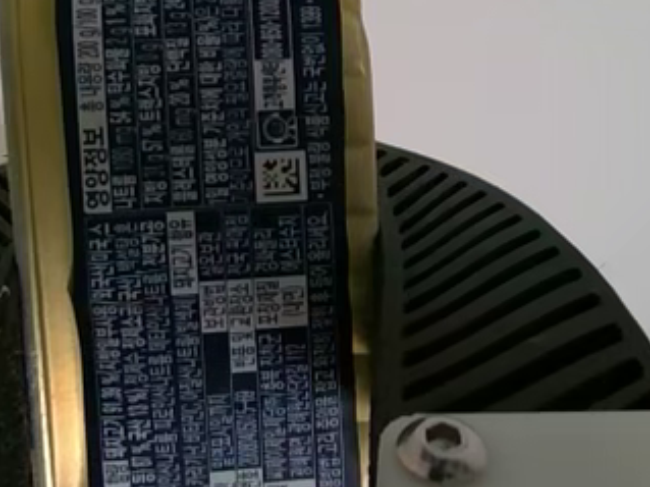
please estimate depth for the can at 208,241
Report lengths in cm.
The distance between the camera and the can at 208,241 comes out to 10.3cm.

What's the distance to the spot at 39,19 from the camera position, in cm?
The camera sees the spot at 39,19 at a depth of 9.5cm.

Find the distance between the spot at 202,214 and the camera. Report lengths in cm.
The range from the camera to the spot at 202,214 is 10.3cm.

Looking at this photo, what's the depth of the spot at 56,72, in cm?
The spot at 56,72 sits 9.6cm from the camera.

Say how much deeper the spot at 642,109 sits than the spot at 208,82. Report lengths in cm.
The distance from the camera to the spot at 642,109 exceeds that to the spot at 208,82 by 62.2cm.

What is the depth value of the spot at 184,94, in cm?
The distance from the camera to the spot at 184,94 is 10.0cm.

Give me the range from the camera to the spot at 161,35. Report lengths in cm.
Measured from the camera, the spot at 161,35 is 9.8cm away.

